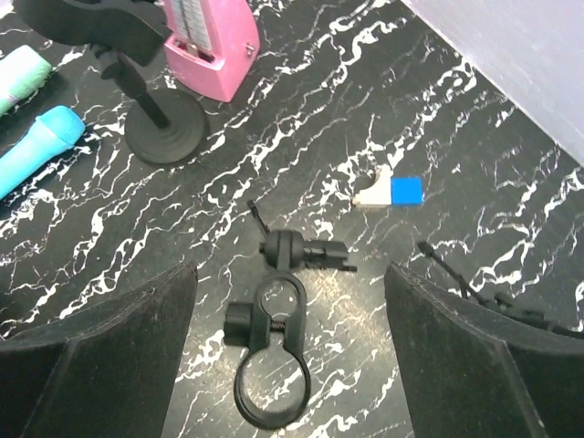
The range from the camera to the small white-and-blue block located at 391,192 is 44.4 centimeters.
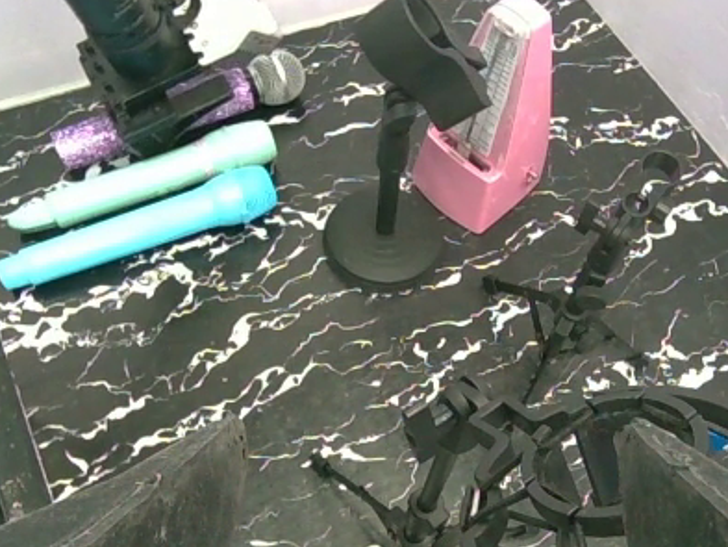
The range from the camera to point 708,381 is 61.2 centimeters.
